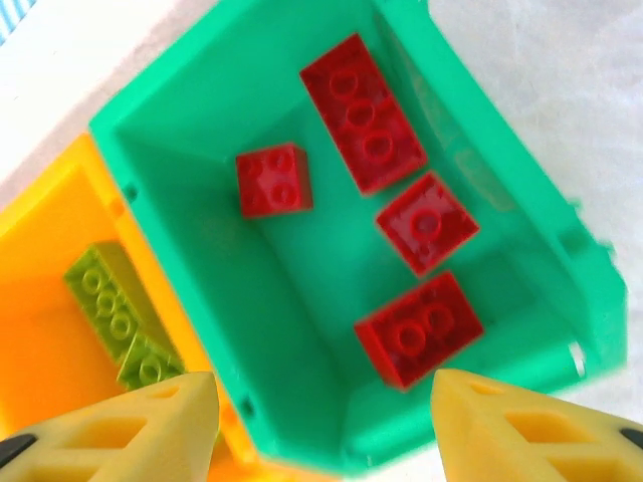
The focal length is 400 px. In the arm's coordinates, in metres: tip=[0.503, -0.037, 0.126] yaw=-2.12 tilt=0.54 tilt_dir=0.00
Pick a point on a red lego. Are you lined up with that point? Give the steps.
Red lego: pixel (273, 175)
Spot straight below the gripper: (377, 322)
Gap right in the picture ≈ -0.050 m
Gap up in the picture ≈ 0.068 m
Picture right, in the arm's axes = (cos(yaw), sin(yaw)) = (cos(-2.12), sin(-2.12)) = (-0.522, -0.853)
Picture up, in the arm's axes = (-sin(yaw), cos(yaw)) = (0.853, -0.522)
Move = gap right * picture right + gap up * picture up = -0.050 * (-0.522, -0.853) + 0.068 * (0.853, -0.522) = (0.084, 0.007) m
New position = tip + move = (0.503, -0.037) + (0.084, 0.007) = (0.587, -0.030) m
Distance to move = sqrt(0.084^2 + 0.007^2) = 0.084 m
Lined up (within 0.02 m)? 0.084 >= 0.02, so no
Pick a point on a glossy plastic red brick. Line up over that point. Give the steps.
Glossy plastic red brick: pixel (369, 128)
Spot straight below the gripper: (377, 322)
Gap right in the picture ≈ -0.002 m
Gap up in the picture ≈ 0.084 m
Picture right, in the arm's axes = (cos(yaw), sin(yaw)) = (cos(-2.12), sin(-2.12)) = (-0.522, -0.853)
Picture up, in the arm's axes = (-sin(yaw), cos(yaw)) = (0.853, -0.522)
Move = gap right * picture right + gap up * picture up = -0.002 * (-0.522, -0.853) + 0.084 * (0.853, -0.522) = (0.073, -0.042) m
New position = tip + move = (0.503, -0.037) + (0.073, -0.042) = (0.576, -0.079) m
Distance to move = sqrt(0.073^2 + (-0.042)^2) = 0.084 m
Lined up before moving (within 0.02 m)? 0.084 >= 0.02, so no
